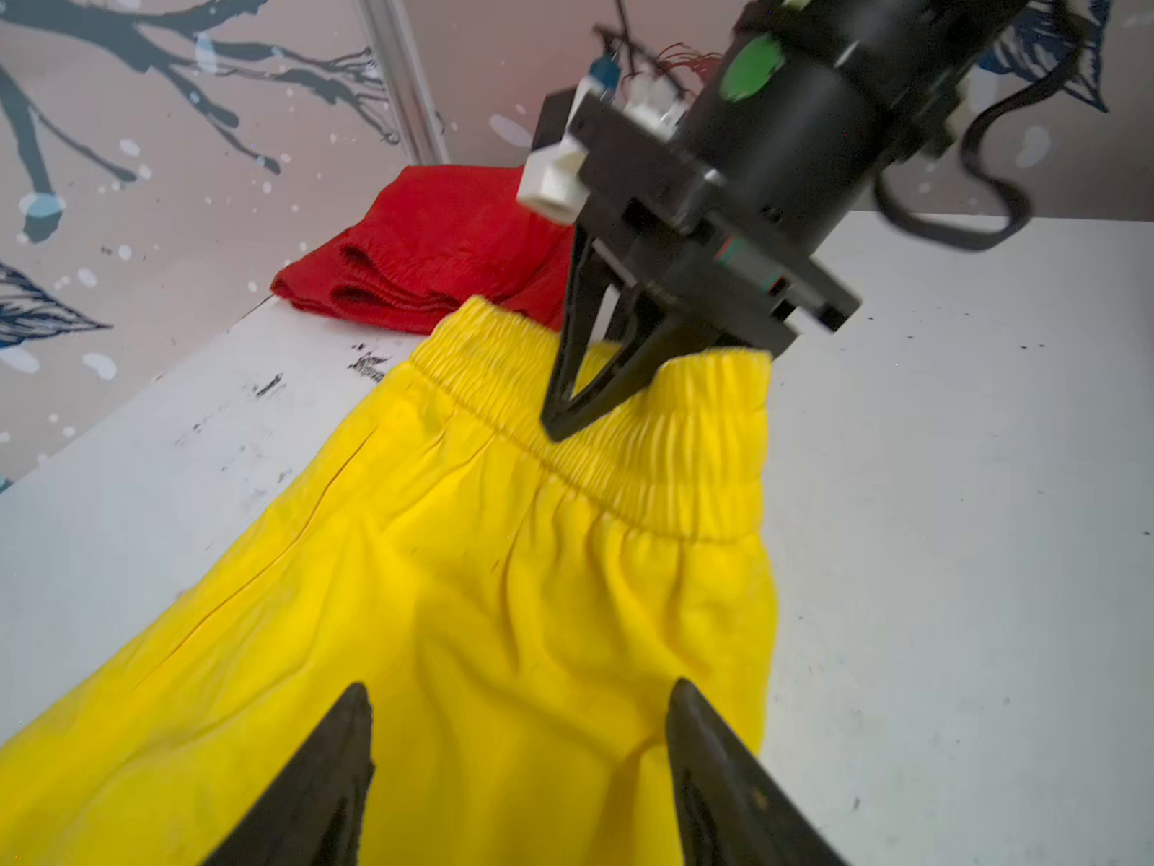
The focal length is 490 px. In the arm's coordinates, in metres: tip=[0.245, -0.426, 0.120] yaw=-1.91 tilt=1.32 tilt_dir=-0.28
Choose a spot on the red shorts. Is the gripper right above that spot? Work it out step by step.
Red shorts: pixel (438, 247)
Going straight down, the gripper lands at: (576, 815)
Gap right in the picture ≈ -0.075 m
Gap up in the picture ≈ 0.375 m
Picture right, in the arm's axes = (cos(yaw), sin(yaw)) = (cos(-1.91), sin(-1.91)) = (-0.333, -0.943)
Picture up, in the arm's axes = (-sin(yaw), cos(yaw)) = (0.943, -0.333)
Move = gap right × picture right + gap up × picture up = -0.075 × (-0.333, -0.943) + 0.375 × (0.943, -0.333) = (0.379, -0.054) m
Goal = tip + move = (0.245, -0.426) + (0.379, -0.054) = (0.624, -0.480) m
Distance to move = √(0.379² + (-0.054)²) = 0.383 m
Lined up (within 0.02 m)? 0.383 ≥ 0.02, so no
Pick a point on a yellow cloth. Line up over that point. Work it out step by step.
Yellow cloth: pixel (461, 600)
Going straight down, the gripper lands at: (576, 815)
Gap right in the picture ≈ -0.039 m
Gap up in the picture ≈ 0.068 m
Picture right, in the arm's axes = (cos(yaw), sin(yaw)) = (cos(-1.91), sin(-1.91)) = (-0.333, -0.943)
Picture up, in the arm's axes = (-sin(yaw), cos(yaw)) = (0.943, -0.333)
Move = gap right × picture right + gap up × picture up = -0.039 × (-0.333, -0.943) + 0.068 × (0.943, -0.333) = (0.077, 0.014) m
Goal = tip + move = (0.245, -0.426) + (0.077, 0.014) = (0.322, -0.412) m
Distance to move = √(0.077² + 0.014²) = 0.078 m
Lined up before moving (within 0.02 m)? 0.078 ≥ 0.02, so no
